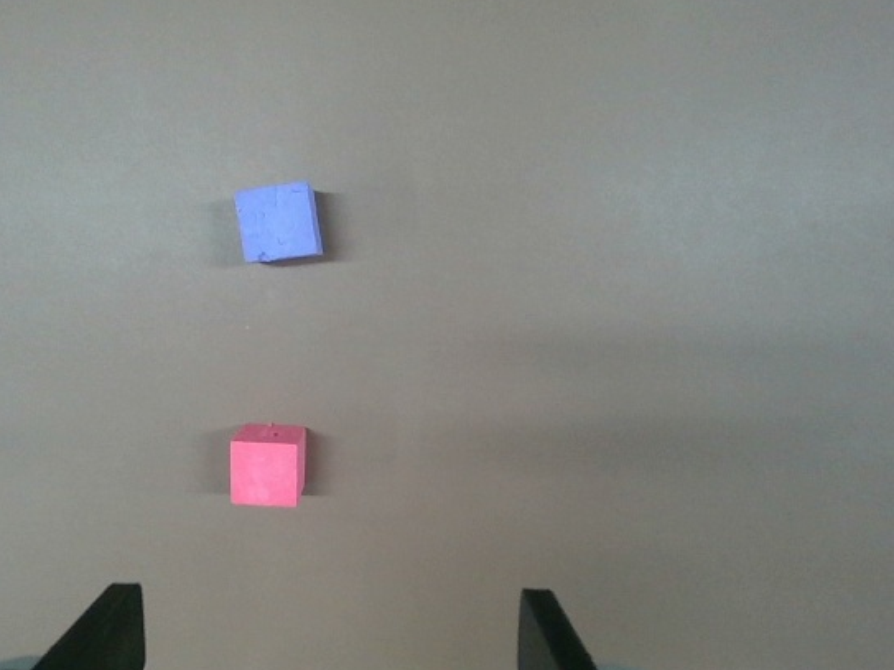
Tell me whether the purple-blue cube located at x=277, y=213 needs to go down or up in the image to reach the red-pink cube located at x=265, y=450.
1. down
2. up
1
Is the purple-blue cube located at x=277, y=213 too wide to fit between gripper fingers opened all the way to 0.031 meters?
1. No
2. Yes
2
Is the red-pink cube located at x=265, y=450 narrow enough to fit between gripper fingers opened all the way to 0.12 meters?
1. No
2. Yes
2
